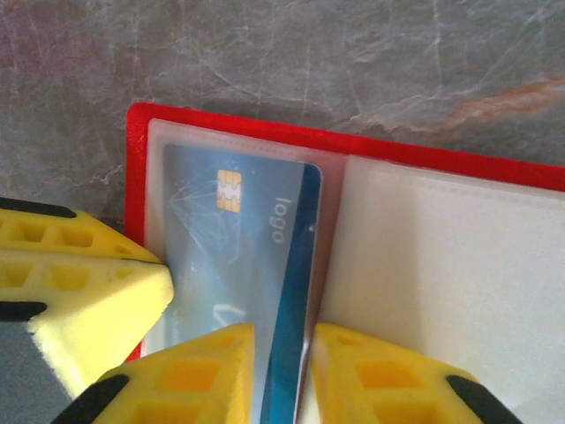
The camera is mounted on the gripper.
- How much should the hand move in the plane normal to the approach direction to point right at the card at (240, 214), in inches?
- left 0.5 inches and up 1.2 inches
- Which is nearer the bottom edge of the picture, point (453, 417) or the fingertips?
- point (453, 417)
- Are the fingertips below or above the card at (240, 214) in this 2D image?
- below
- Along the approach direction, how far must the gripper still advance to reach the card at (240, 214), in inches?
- 0.6 inches
